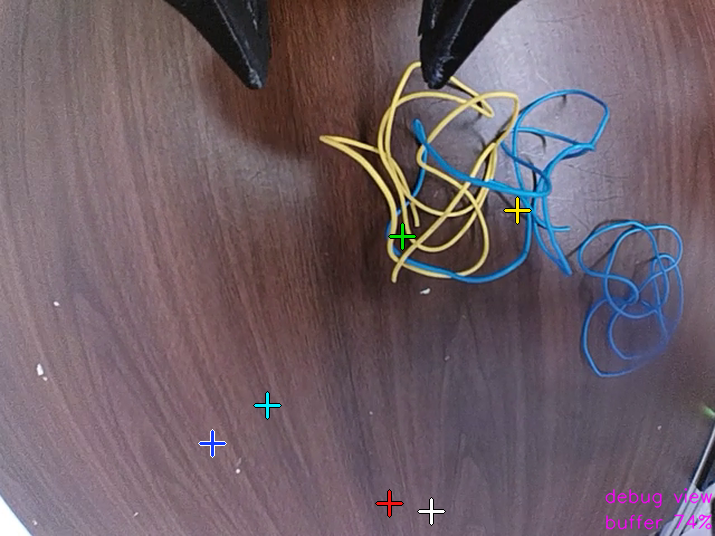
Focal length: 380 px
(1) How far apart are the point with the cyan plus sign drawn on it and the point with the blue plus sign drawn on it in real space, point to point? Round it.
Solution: Around 5cm.
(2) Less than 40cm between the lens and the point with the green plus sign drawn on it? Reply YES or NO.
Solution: YES.
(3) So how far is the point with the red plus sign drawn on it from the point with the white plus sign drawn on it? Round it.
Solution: They're about 3cm apart.
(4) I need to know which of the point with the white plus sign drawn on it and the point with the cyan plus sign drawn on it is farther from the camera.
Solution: My answer is the point with the white plus sign drawn on it.
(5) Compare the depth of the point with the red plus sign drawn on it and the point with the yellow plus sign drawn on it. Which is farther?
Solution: The more distant is the point with the red plus sign drawn on it.
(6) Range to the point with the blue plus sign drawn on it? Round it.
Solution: It's 19cm away.
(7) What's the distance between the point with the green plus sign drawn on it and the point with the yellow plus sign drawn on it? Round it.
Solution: roughly 6cm
